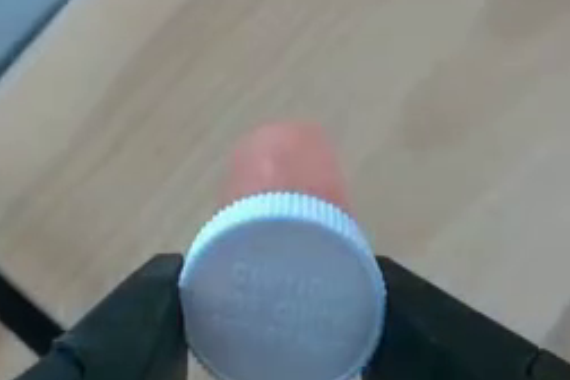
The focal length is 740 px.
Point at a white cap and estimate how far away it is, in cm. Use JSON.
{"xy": [281, 283], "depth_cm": 9.2}
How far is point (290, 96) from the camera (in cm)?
25.3
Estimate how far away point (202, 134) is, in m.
0.252
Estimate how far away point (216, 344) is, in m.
0.095
